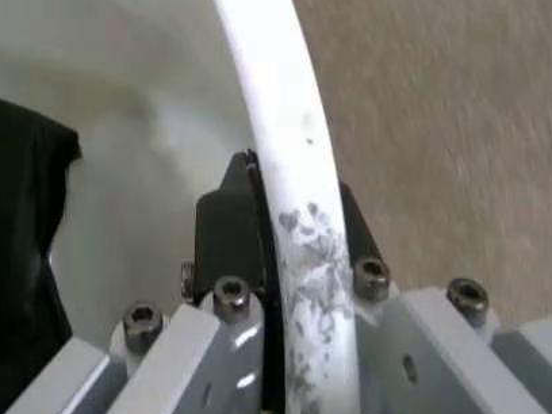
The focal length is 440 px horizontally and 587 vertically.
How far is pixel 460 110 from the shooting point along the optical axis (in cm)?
38.5

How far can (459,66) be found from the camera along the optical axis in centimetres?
38.6

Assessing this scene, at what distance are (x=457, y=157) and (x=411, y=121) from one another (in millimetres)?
42

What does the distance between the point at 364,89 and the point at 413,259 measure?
0.383 feet

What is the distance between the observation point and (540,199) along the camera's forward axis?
374 mm

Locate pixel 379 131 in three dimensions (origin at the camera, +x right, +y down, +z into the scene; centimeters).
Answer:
(8.8, -5.0, 39.9)

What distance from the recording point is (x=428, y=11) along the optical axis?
0.391 meters

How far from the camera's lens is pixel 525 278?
376mm

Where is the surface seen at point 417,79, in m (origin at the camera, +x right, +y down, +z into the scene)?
(0.119, -0.082, 0.393)

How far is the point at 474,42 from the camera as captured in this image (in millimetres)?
383

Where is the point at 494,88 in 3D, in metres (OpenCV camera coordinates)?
(0.174, -0.073, 0.380)

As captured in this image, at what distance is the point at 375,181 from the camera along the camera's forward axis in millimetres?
400

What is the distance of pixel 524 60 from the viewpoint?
14.79 inches

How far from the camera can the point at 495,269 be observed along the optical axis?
380 millimetres
